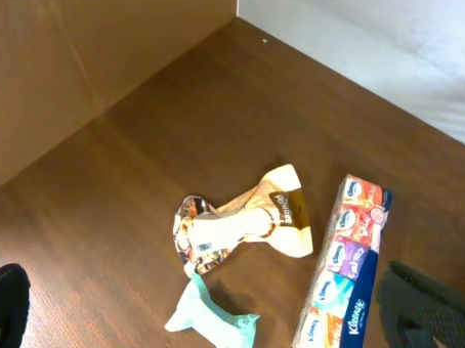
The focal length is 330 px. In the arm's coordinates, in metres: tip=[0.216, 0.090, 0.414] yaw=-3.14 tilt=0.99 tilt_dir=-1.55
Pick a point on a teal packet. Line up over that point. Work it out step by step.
Teal packet: at (227, 329)
Spot straight below the gripper: (220, 345)
Gap right in the image ≈ 0.010 m
Gap up in the image ≈ 0.017 m
Image right, in the arm's axes = (cos(yaw), sin(yaw)) = (cos(-3.14), sin(-3.14)) = (-1.000, -0.002)
Image up, in the arm's axes = (-sin(yaw), cos(yaw)) = (0.002, -1.000)
Move = gap right * image right + gap up * image up = 0.010 * (-1.000, -0.002) + 0.017 * (0.002, -1.000) = (-0.010, -0.017) m
New position = tip + move = (0.216, 0.090) + (-0.010, -0.017) = (0.206, 0.073) m
Length of the move = sqrt((-0.010)^2 + (-0.017)^2) = 0.01972 m
Lined up before moving (within 0.02 m)? 0.01972 < 0.02, so yes
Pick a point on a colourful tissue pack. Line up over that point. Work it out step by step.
Colourful tissue pack: at (336, 308)
Spot straight below the gripper: (220, 345)
Gap right in the image ≈ 0.152 m
Gap up in the image ≈ 0.041 m
Image right, in the arm's axes = (cos(yaw), sin(yaw)) = (cos(-3.14), sin(-3.14)) = (-1.000, -0.002)
Image up, in the arm's axes = (-sin(yaw), cos(yaw)) = (0.002, -1.000)
Move = gap right * image right + gap up * image up = 0.152 * (-1.000, -0.002) + 0.041 * (0.002, -1.000) = (-0.152, -0.041) m
New position = tip + move = (0.216, 0.090) + (-0.152, -0.041) = (0.064, 0.049) m
Length of the move = sqrt((-0.152)^2 + (-0.041)^2) = 0.157 m
Lined up before moving (within 0.02 m)? 0.157 >= 0.02, so no
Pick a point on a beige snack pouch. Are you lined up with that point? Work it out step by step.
Beige snack pouch: at (263, 216)
Spot straight below the gripper: (220, 345)
Gap right in the image ≈ 0.067 m
Gap up in the image ≈ 0.177 m
Image right, in the arm's axes = (cos(yaw), sin(yaw)) = (cos(-3.14), sin(-3.14)) = (-1.000, -0.002)
Image up, in the arm's axes = (-sin(yaw), cos(yaw)) = (0.002, -1.000)
Move = gap right * image right + gap up * image up = 0.067 * (-1.000, -0.002) + 0.177 * (0.002, -1.000) = (-0.067, -0.177) m
New position = tip + move = (0.216, 0.090) + (-0.067, -0.177) = (0.149, -0.087) m
Length of the move = sqrt((-0.067)^2 + (-0.177)^2) = 0.189 m
Lined up (within 0.02 m)? 0.189 >= 0.02, so no
